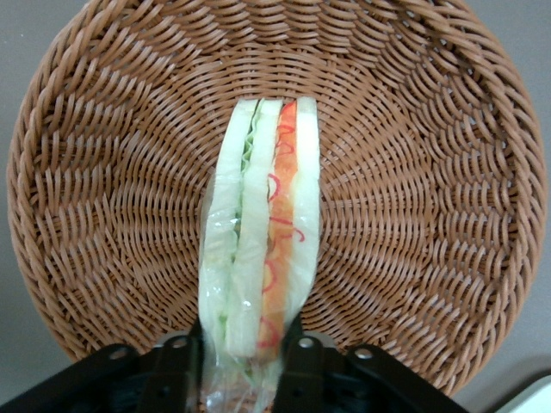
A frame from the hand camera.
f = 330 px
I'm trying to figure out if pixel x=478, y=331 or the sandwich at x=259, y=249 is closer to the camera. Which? sandwich at x=259, y=249
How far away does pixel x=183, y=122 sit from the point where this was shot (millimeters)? 214
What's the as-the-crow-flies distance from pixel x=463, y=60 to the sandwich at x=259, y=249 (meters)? 0.135
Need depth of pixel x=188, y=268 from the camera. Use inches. 9.2
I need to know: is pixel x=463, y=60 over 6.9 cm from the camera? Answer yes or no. Yes.
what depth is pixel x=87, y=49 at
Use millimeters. 171
